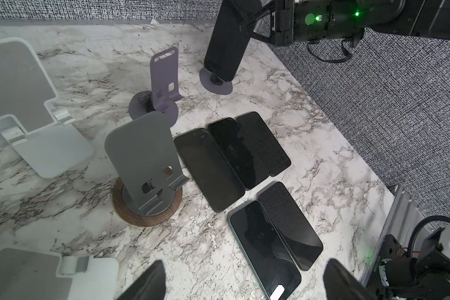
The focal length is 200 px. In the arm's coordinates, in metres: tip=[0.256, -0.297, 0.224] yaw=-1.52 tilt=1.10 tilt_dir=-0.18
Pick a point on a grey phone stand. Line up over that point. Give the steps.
Grey phone stand: pixel (139, 145)
Where the gripper would land: (172, 290)
Gap right in the image ≈ -0.071 m
Gap up in the image ≈ 0.115 m
Image right, in the arm's axes = (cos(yaw), sin(yaw)) = (cos(-1.52), sin(-1.52)) = (0.051, -0.999)
Image up, in the arm's axes = (-sin(yaw), cos(yaw)) = (0.999, 0.051)
Move = gap right × image right + gap up × image up = -0.071 × (0.051, -0.999) + 0.115 × (0.999, 0.051) = (0.111, 0.077) m
New position = tip + move = (0.256, -0.297) + (0.111, 0.077) = (0.367, -0.220) m
Distance to move = √(0.111² + 0.077²) = 0.135 m
Already lined up (within 0.02 m)? 0.135 ≥ 0.02, so no
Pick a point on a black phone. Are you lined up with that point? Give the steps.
Black phone: pixel (302, 241)
Where the gripper would land: (172, 290)
Gap right in the image ≈ 0.218 m
Gap up in the image ≈ 0.075 m
Image right, in the arm's axes = (cos(yaw), sin(yaw)) = (cos(-1.52), sin(-1.52)) = (0.051, -0.999)
Image up, in the arm's axes = (-sin(yaw), cos(yaw)) = (0.999, 0.051)
Move = gap right × image right + gap up × image up = 0.218 × (0.051, -0.999) + 0.075 × (0.999, 0.051) = (0.086, -0.214) m
New position = tip + move = (0.256, -0.297) + (0.086, -0.214) = (0.342, -0.511) m
Distance to move = √(0.086² + (-0.214)²) = 0.231 m
Lined up (within 0.02 m)? 0.231 ≥ 0.02, so no
